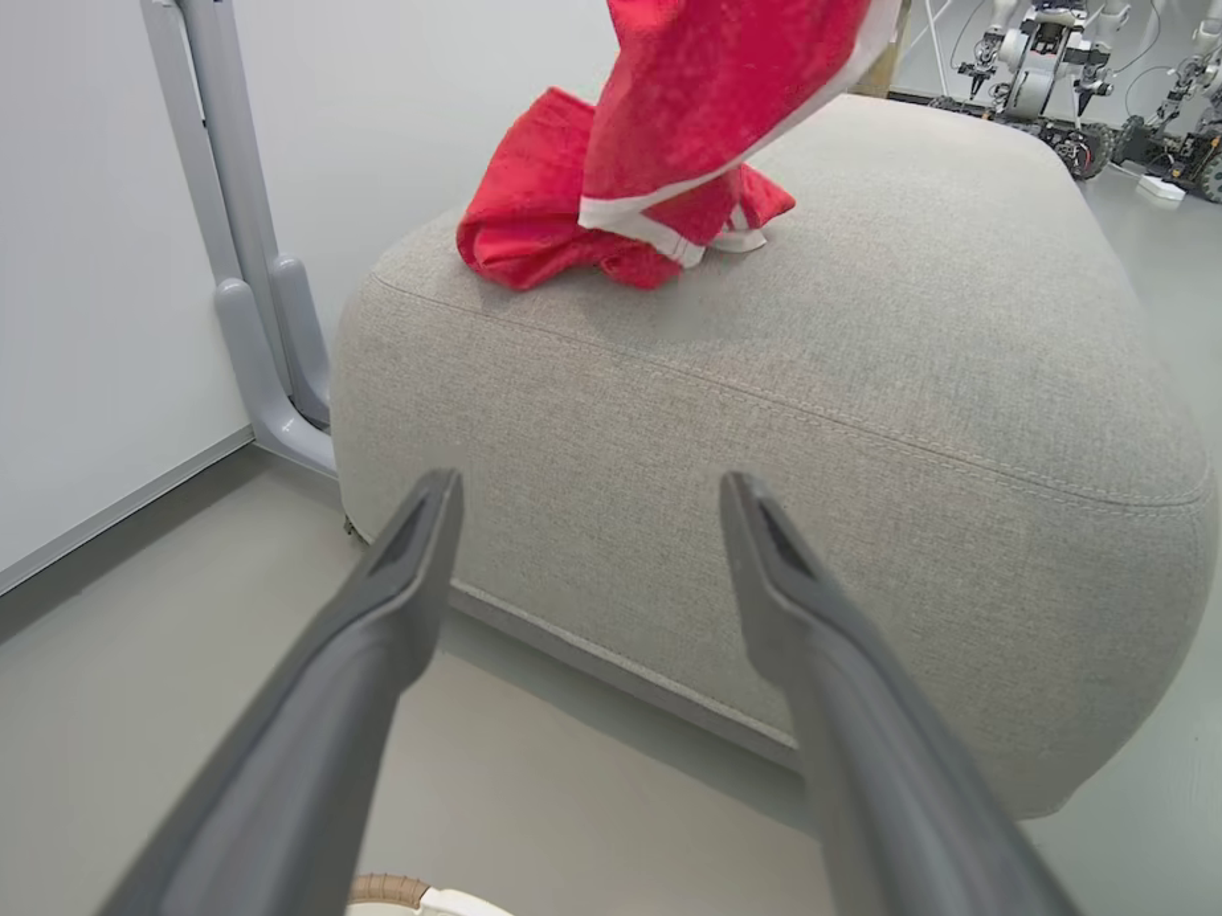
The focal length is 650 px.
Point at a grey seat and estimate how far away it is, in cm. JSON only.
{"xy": [850, 399], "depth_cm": 32.9}
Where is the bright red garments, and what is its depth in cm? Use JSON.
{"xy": [638, 174], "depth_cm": 29.9}
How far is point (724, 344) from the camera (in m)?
0.35
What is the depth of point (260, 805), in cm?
5.6
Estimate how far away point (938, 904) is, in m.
0.05
